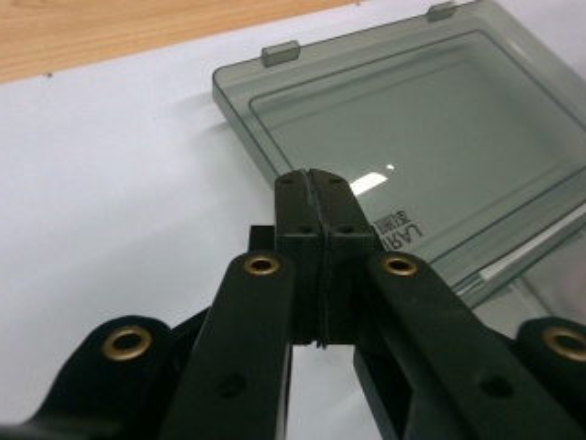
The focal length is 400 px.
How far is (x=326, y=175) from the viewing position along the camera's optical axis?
12.3cm

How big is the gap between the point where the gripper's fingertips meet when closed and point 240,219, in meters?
0.076

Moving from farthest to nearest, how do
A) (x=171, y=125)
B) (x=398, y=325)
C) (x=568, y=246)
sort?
(x=171, y=125), (x=568, y=246), (x=398, y=325)

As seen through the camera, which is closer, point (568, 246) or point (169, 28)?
point (568, 246)

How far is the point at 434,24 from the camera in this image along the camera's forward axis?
282 mm

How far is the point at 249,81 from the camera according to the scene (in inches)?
8.68

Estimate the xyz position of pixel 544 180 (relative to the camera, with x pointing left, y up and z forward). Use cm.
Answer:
(-14.7, 2.3, 23.5)

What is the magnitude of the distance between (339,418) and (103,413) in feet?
0.409

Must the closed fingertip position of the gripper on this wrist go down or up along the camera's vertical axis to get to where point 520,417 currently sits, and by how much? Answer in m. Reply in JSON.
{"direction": "down", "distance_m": 0.017}

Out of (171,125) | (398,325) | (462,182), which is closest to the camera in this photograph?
(398,325)

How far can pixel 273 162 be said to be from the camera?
0.198 metres

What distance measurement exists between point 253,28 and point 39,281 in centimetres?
18.3

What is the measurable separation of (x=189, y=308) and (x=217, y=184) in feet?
0.198

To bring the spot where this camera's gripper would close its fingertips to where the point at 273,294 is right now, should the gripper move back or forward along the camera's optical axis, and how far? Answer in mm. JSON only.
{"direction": "back", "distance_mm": 42}

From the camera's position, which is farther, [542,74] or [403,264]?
[542,74]

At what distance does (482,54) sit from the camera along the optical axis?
279 millimetres

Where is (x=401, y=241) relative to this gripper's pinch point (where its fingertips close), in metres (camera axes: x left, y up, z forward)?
(-0.046, -0.004, 0.082)

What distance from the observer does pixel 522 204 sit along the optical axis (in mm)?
222

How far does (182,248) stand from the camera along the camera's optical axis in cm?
16.9

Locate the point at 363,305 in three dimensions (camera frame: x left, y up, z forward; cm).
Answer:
(-1.5, -1.8, 8.4)

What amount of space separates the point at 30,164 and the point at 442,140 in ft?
0.700

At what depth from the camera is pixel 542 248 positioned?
158 mm

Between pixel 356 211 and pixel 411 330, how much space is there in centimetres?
3.9

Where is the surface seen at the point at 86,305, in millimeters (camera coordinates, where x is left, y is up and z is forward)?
(80, -33, 150)

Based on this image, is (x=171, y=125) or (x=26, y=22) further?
(x=26, y=22)

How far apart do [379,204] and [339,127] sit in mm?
50

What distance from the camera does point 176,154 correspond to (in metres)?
0.189
